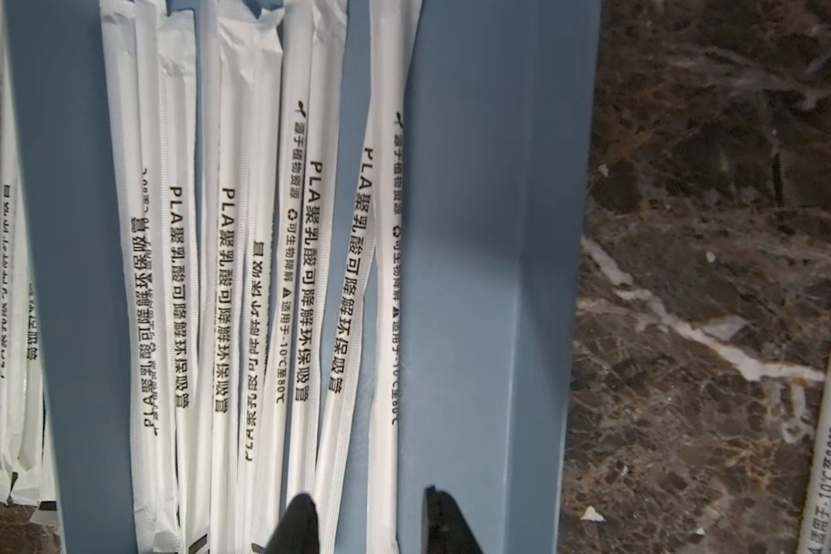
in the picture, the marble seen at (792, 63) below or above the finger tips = above
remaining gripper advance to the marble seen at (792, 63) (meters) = 0.089
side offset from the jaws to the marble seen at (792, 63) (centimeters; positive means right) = 13.7
